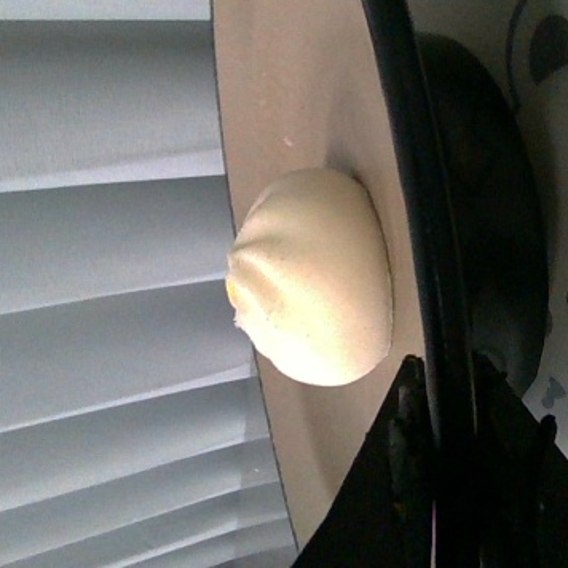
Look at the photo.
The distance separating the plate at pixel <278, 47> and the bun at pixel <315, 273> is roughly 3.3 in.
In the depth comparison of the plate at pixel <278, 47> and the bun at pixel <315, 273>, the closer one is the bun.
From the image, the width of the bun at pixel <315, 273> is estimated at 1.7 in.
